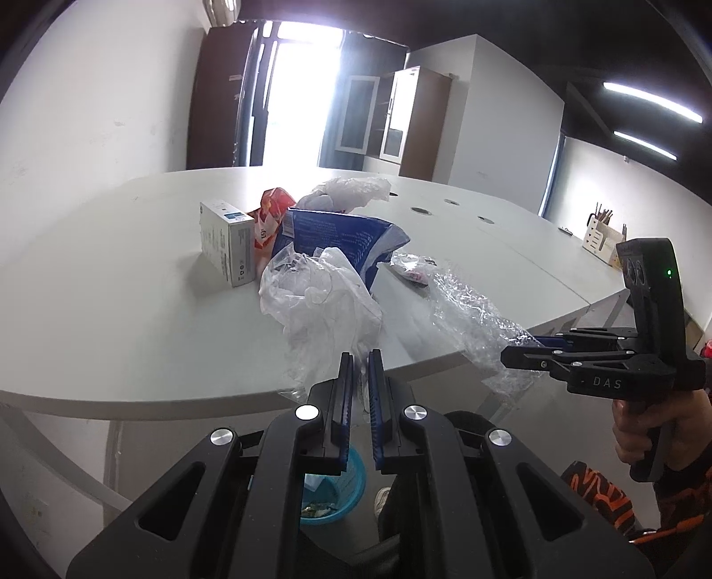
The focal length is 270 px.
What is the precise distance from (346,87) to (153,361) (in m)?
3.567

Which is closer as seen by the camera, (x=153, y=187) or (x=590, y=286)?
(x=590, y=286)

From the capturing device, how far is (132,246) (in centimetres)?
33.3

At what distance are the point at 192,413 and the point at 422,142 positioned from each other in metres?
2.794

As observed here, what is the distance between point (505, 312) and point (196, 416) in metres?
0.378

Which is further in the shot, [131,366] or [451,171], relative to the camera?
[451,171]

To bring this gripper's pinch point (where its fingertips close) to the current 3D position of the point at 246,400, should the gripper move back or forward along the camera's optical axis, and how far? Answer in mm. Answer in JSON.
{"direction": "forward", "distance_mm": 48}

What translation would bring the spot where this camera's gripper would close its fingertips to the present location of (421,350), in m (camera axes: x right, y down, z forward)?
(0.059, 0.018, 0.122)

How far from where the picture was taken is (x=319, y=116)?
299.4cm

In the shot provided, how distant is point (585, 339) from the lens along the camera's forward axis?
0.592 ft

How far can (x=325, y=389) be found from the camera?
10.2 centimetres

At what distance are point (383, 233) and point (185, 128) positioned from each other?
2.419 metres

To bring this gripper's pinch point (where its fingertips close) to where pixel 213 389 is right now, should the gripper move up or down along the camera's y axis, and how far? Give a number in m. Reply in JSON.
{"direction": "down", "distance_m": 0.036}

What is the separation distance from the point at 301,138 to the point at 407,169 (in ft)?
5.293

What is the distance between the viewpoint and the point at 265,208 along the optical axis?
31.0 centimetres

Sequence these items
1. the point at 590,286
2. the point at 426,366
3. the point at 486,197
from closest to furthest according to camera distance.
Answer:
the point at 426,366 < the point at 590,286 < the point at 486,197

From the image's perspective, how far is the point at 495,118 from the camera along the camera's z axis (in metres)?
2.095

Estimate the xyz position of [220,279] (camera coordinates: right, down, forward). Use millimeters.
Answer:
(-166, -19, 298)

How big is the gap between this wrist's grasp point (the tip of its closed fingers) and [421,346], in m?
0.142

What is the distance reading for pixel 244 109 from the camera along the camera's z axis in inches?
93.70

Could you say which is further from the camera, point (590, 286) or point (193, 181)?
point (193, 181)

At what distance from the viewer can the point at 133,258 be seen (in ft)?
0.990

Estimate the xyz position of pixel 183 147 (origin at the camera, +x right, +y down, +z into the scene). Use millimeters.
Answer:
(-1458, -1227, 1678)

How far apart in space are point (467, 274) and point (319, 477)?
736 mm

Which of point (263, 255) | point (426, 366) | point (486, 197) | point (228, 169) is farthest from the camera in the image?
point (486, 197)

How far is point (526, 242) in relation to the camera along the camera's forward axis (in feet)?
2.395

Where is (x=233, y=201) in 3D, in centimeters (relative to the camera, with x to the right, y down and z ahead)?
(-29.9, -22.1, 57.5)
